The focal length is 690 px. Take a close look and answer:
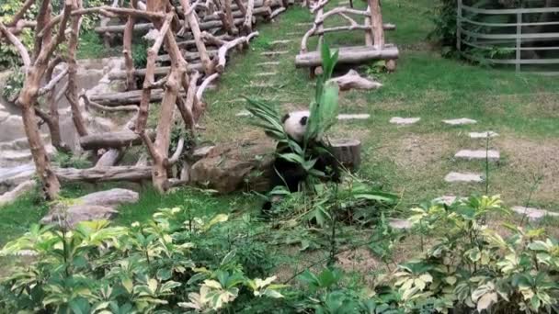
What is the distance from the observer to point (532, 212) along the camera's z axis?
505 centimetres

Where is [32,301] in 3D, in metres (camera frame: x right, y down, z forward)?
(-1.17, 0.69, 3.29)

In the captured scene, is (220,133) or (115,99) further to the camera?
(115,99)

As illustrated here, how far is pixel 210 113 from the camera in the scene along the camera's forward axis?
868cm

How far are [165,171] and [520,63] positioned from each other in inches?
235

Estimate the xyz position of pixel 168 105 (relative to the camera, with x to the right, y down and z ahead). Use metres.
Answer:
(-1.00, -0.47, 6.23)

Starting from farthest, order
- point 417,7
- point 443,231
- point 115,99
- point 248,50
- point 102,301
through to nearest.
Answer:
1. point 417,7
2. point 248,50
3. point 115,99
4. point 443,231
5. point 102,301

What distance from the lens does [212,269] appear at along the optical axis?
11.7 ft

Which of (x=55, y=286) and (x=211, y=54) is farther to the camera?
(x=211, y=54)

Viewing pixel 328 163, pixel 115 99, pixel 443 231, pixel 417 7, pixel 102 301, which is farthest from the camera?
pixel 417 7

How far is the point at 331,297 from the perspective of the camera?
10.6 feet

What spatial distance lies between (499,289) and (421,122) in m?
4.49

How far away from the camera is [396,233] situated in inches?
166

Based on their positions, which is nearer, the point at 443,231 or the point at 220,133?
the point at 443,231

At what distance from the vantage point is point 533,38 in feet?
32.2

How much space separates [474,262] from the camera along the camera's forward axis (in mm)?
3512

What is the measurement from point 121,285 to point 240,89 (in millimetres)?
6523

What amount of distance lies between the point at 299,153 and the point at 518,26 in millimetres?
5616

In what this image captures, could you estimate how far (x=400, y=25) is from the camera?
1252cm

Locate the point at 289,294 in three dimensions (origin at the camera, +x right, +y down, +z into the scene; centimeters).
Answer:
(5, 67, 337)

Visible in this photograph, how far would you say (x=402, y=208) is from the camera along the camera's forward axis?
5.14 m

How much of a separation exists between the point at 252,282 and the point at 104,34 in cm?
944

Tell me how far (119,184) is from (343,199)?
261 cm
